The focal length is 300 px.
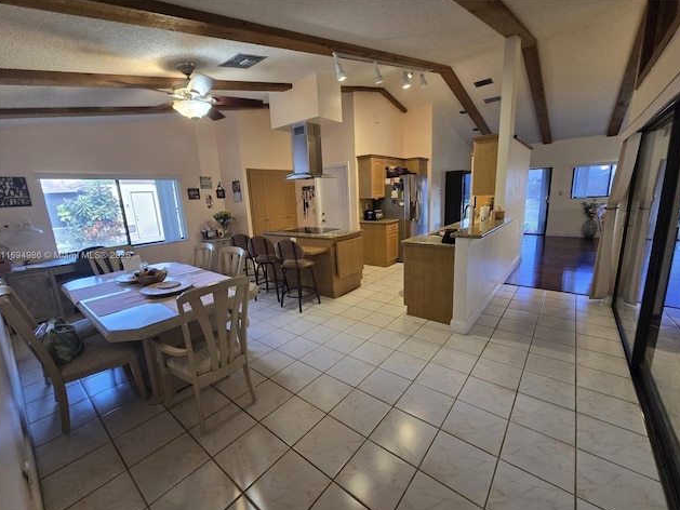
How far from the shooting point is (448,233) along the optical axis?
3244 millimetres

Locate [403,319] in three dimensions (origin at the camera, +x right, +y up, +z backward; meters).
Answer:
(0.74, -0.75, -3.44)

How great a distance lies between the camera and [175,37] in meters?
2.42

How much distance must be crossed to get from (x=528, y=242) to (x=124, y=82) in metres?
8.51

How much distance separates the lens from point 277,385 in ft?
7.68

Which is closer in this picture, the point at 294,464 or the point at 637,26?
the point at 294,464

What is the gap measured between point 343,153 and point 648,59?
13.7ft

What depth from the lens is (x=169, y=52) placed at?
2637 mm

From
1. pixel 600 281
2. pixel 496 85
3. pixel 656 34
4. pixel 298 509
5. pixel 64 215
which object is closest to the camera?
pixel 298 509

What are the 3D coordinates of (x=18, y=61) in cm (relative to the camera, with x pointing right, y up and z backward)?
(-247, 149, -226)

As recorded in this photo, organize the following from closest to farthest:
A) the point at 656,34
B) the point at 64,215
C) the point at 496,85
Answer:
the point at 656,34
the point at 64,215
the point at 496,85

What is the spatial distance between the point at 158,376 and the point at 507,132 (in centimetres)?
467

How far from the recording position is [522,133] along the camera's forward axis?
7853 mm

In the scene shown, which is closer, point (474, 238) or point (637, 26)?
point (474, 238)

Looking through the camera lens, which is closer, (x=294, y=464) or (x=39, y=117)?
(x=294, y=464)

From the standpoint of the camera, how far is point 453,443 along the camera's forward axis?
175 centimetres

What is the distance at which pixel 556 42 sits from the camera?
13.4ft

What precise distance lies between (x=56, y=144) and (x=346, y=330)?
4830 mm

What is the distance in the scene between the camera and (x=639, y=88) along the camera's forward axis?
114 inches

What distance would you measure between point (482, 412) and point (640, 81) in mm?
3471

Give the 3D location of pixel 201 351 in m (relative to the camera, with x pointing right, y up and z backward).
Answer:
(-0.95, -0.66, -2.02)

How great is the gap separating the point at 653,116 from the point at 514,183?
2297 millimetres

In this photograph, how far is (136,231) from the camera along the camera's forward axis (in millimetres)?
5250
